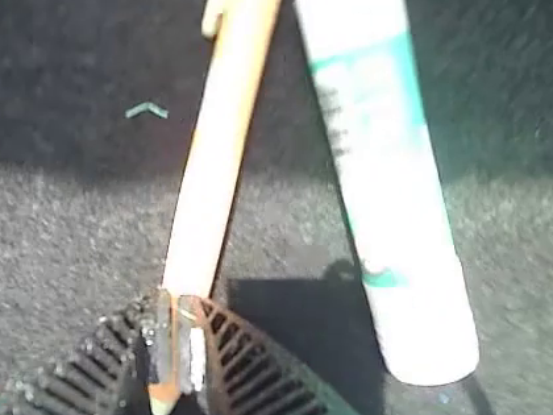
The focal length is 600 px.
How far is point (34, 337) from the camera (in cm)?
16.0
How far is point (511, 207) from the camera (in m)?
0.141
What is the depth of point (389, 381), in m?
0.153
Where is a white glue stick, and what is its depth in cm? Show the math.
Location: (352, 13)
Edges: (341, 188), (435, 168)
Size in the image = sqrt((435 - 341)^2 + (188 - 168)^2) = 96 px
Actual size ≈ 2.1 cm
Depth = focal length * actual size / size in the image = 600 * 2.1 / 96 = 13.1 cm
